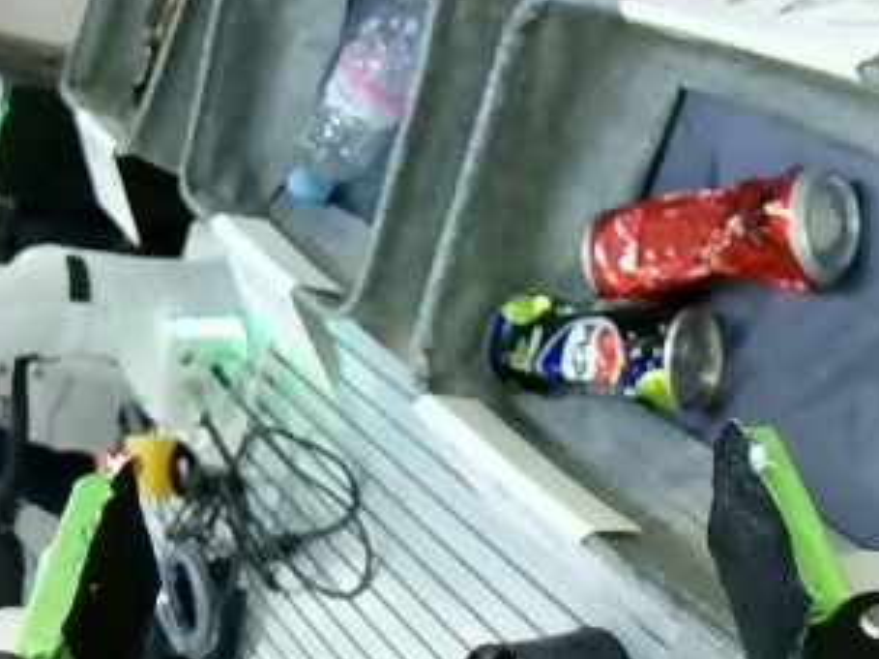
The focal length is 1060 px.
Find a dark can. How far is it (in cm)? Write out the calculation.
Position in the image: (639, 352)
Endpoints: (603, 394), (609, 304)
Apparent size = √((609 - 603)² + (394 - 304)²) = 90 px
Actual size ≈ 4.3 cm
Distance = focal length · actual size / apparent size = 1060 · 4.3 / 90 = 50.6 cm
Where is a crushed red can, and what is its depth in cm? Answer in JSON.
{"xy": [781, 230], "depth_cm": 43.4}
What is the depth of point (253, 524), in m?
1.090
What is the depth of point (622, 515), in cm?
45.6
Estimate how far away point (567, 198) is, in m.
0.559
